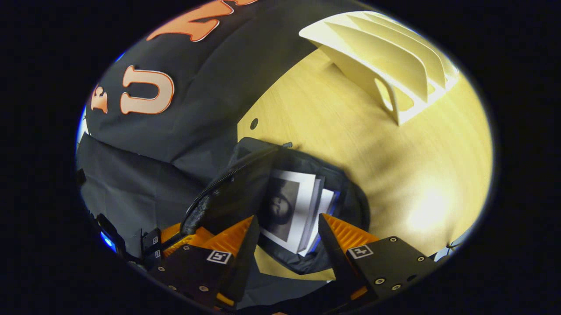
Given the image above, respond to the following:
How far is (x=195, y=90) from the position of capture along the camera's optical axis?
39.7cm

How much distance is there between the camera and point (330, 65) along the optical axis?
1.029 ft

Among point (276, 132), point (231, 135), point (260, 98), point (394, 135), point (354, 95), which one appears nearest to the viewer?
point (394, 135)

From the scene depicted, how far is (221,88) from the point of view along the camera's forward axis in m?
0.443

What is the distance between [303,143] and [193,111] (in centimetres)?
50.2

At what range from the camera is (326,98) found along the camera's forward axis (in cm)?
31.8

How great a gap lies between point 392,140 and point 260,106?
501 millimetres

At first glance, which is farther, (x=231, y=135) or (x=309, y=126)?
(x=231, y=135)

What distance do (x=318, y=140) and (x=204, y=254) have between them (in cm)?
31.8

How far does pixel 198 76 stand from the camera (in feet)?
1.130

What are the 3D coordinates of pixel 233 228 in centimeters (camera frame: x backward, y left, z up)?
(-11.6, 4.6, -7.4)

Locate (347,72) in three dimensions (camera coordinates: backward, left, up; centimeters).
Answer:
(-22.6, -14.8, 22.4)

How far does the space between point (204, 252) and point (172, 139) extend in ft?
2.492

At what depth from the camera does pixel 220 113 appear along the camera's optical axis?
57.0 centimetres

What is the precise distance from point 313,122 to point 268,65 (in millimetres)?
318

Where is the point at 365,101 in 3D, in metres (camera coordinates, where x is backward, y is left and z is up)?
(-0.239, -0.182, 0.148)

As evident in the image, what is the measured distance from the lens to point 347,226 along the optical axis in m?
0.105

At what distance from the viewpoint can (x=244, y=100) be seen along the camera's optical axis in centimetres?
54.9

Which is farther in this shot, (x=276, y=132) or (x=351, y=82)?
(x=276, y=132)

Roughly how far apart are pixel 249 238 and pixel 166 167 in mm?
845

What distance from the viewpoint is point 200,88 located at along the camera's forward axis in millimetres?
399

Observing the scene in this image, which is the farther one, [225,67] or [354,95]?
[225,67]

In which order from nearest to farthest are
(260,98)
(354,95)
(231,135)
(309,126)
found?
1. (354,95)
2. (309,126)
3. (260,98)
4. (231,135)
